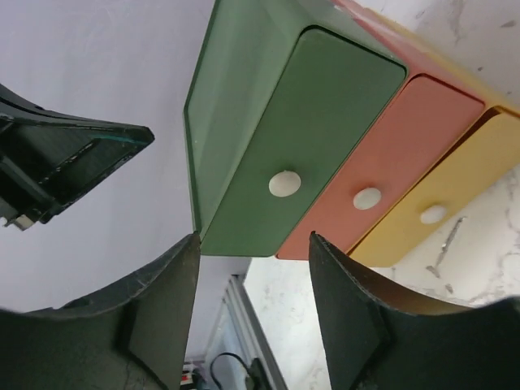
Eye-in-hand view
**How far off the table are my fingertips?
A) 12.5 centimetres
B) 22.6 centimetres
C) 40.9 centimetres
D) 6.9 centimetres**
B

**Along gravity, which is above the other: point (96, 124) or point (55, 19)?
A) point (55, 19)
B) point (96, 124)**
A

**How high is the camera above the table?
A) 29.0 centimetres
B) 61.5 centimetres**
A

